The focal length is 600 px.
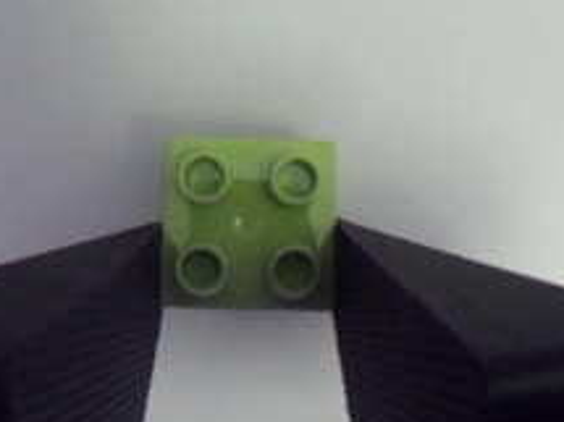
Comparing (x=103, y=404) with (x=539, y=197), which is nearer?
(x=103, y=404)

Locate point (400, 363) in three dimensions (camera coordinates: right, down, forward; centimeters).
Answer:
(1.5, 1.9, 7.2)

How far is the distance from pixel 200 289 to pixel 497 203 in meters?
0.07

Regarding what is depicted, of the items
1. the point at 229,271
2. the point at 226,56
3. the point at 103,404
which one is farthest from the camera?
the point at 226,56

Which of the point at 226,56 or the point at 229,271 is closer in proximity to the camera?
the point at 229,271

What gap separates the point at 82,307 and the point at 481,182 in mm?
92

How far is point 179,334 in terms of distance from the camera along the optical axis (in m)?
0.13

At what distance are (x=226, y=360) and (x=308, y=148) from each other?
54 mm

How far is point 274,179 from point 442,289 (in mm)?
45

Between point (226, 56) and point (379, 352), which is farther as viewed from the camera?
point (226, 56)

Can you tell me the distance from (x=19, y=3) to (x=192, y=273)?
84mm

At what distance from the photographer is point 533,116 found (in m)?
0.12

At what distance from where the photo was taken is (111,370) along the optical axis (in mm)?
79

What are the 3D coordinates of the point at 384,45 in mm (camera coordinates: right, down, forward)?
(23, -36, 127)

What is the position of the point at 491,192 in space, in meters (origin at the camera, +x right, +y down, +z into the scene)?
(0.046, -0.003, 0.126)

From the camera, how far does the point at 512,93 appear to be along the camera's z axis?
0.411 ft

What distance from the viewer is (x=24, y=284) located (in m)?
0.07

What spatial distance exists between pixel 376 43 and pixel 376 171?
0.093 feet

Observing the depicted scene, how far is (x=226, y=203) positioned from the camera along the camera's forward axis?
0.357ft

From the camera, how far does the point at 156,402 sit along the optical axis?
13.4 cm

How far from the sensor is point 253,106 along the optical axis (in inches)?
5.12

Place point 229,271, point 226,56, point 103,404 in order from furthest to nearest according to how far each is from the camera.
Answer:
point 226,56, point 229,271, point 103,404

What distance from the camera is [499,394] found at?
4.6 centimetres
